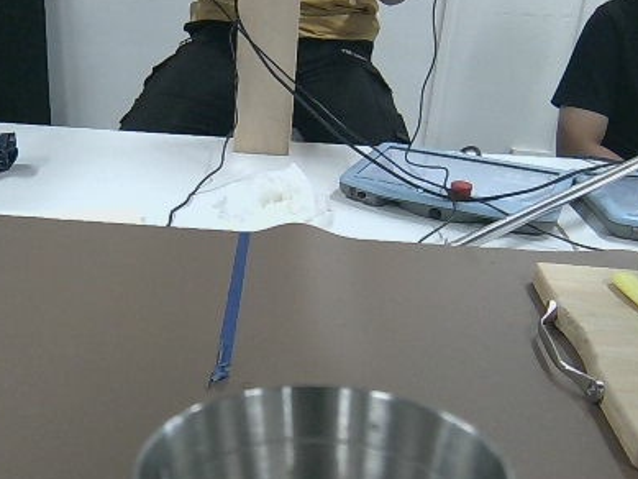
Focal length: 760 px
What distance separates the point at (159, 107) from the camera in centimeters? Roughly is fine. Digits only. 150
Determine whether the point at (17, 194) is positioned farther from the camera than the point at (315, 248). Yes
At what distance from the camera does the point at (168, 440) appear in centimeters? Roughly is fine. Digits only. 24
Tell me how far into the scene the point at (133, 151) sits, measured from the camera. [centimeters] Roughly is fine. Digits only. 123
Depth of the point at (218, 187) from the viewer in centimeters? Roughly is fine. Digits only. 110
